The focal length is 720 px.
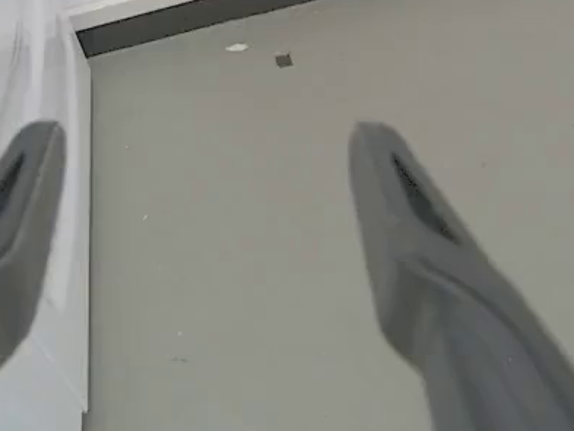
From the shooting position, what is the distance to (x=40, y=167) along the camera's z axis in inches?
3.77

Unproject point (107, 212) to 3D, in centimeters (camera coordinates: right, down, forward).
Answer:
(-17.3, -0.3, 68.0)

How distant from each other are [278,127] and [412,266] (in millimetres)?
634

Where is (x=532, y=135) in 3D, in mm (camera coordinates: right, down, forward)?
(215, -74, 666)

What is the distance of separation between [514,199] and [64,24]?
0.484 metres

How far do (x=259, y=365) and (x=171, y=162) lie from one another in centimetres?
23.9

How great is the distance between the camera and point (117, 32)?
0.820 metres

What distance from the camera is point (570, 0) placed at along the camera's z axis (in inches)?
30.29

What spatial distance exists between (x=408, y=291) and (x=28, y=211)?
4.8 centimetres

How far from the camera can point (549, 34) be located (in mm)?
743

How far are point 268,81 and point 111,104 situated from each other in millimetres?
178

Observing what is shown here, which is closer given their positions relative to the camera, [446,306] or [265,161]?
[446,306]

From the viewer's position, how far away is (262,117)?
73.2 centimetres

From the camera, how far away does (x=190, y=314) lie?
0.597 metres

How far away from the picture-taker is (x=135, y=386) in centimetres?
56.5

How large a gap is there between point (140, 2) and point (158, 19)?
3.4cm

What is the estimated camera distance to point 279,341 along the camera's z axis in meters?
0.572

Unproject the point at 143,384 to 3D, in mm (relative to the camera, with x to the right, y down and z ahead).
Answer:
(-111, 128, 564)

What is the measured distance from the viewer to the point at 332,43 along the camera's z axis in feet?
2.585
